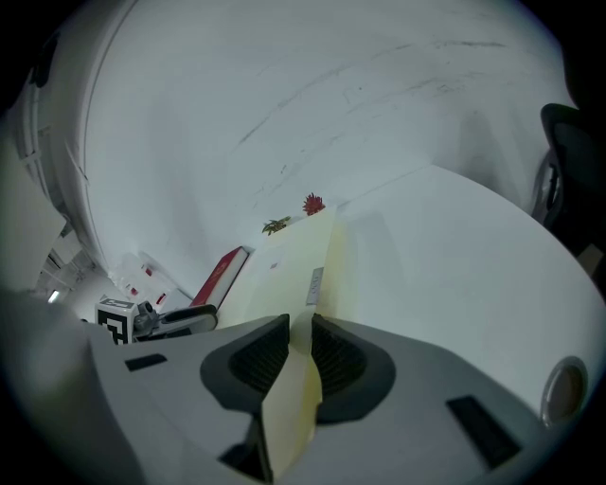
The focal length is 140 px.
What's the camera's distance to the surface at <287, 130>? 0.298 metres from the camera.
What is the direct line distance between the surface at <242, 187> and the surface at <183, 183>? About 0.252 metres.
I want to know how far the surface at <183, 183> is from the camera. Around 0.407 metres.
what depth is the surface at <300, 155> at The surface at <300, 155> sits about 0.335 metres away.
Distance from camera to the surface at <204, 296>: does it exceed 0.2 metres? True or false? True
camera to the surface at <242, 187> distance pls About 0.404 metres.
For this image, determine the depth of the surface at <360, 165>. Roughly 0.326 metres.
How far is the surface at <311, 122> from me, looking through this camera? Its depth is about 0.281 metres.
